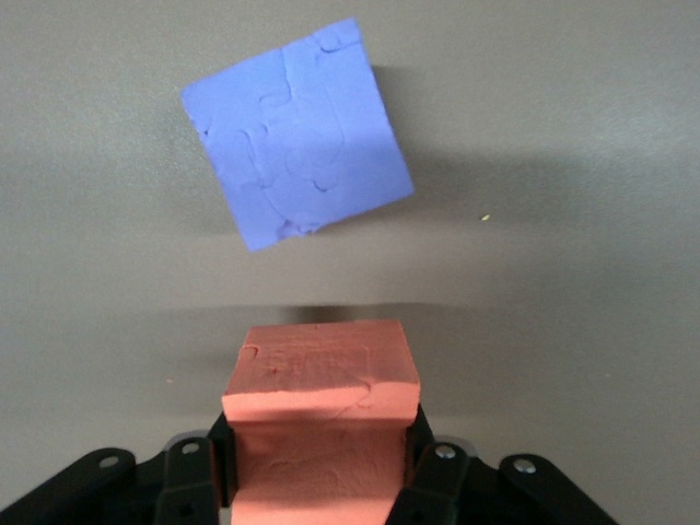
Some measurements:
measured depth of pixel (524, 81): 189 mm
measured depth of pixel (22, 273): 209 mm
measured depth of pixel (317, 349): 155 mm
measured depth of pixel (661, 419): 229 mm
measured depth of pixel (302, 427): 132 mm
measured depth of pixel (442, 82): 189 mm
